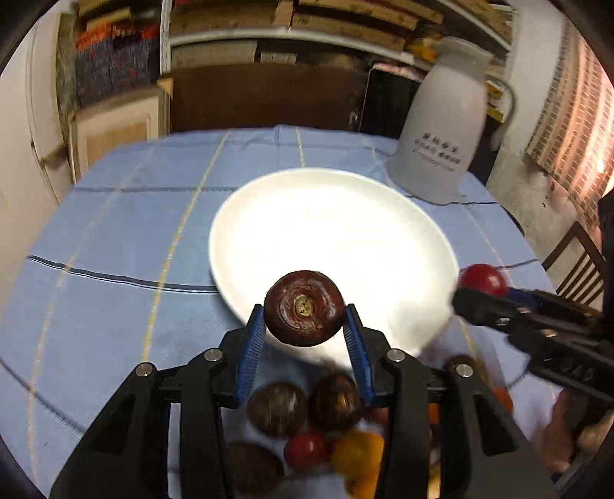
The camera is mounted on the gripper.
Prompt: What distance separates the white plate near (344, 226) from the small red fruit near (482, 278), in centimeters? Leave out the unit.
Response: 18.2

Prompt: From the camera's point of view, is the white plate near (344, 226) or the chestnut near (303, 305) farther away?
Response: white plate

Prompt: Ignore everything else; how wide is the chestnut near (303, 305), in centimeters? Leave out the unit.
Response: 3.9

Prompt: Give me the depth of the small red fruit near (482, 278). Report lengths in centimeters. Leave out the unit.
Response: 11.5

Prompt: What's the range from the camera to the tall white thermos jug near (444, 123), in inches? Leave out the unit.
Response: 10.8

